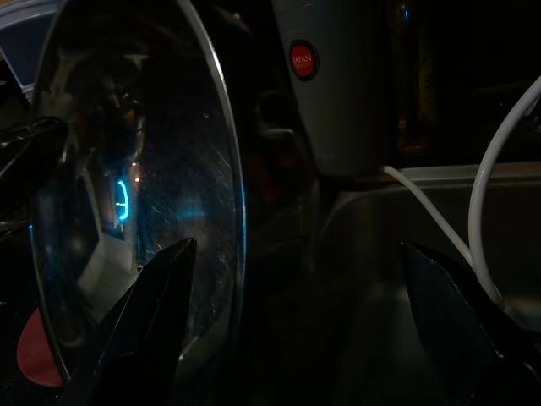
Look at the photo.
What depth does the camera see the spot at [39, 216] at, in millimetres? Roughly 195mm from the viewpoint.
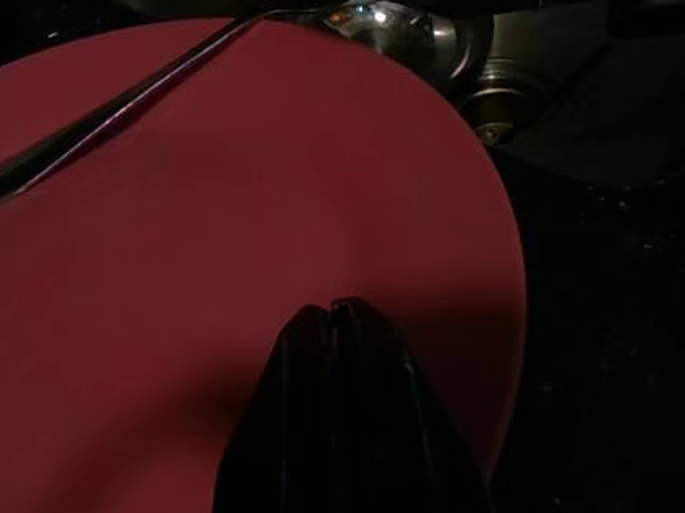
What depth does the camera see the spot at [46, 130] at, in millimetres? Roughly 212mm from the viewpoint.
